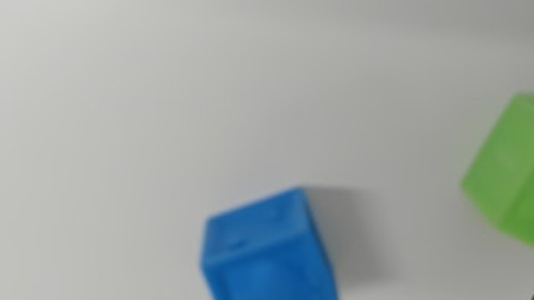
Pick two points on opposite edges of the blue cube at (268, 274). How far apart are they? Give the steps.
Physical span: about 5.6 cm
Endpoints: (212, 294), (326, 255)
Span in pixels = sqrt((326 - 212)^2 + (294 - 255)^2) = 120 px
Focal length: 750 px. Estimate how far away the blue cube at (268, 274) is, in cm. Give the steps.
Distance = focal length * physical span / span in pixels = 750 * 5.6 / 120 = 35.0 cm
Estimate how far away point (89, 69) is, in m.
0.38
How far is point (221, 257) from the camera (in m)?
0.35
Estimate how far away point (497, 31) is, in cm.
37.0
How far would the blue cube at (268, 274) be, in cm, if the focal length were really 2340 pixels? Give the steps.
Distance = focal length * physical span / span in pixels = 2340 * 5.6 / 120 = 109.2 cm
